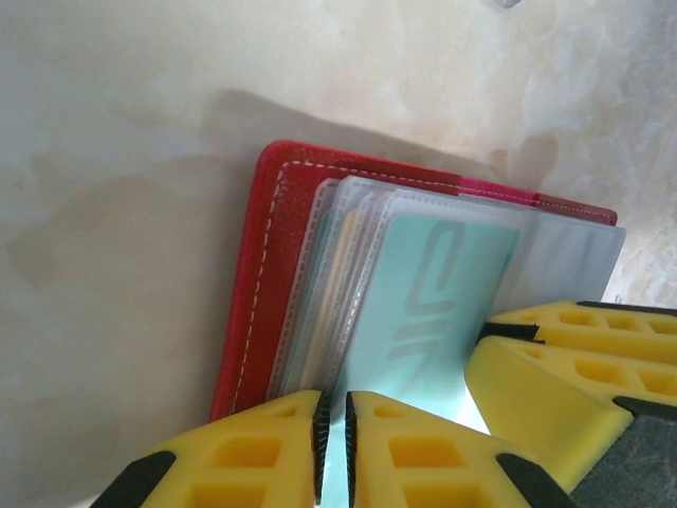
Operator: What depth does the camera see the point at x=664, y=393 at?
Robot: The camera is 0.093 m from the point at x=664, y=393.
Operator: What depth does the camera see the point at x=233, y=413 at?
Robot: The camera is 0.083 m from the point at x=233, y=413.
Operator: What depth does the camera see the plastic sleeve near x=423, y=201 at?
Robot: The camera is 0.085 m from the plastic sleeve near x=423, y=201.
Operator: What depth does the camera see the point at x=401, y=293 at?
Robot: The camera is 0.092 m from the point at x=401, y=293.
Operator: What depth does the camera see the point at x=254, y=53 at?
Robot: The camera is 0.069 m from the point at x=254, y=53.
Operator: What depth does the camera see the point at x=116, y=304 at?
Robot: The camera is 0.070 m from the point at x=116, y=304.
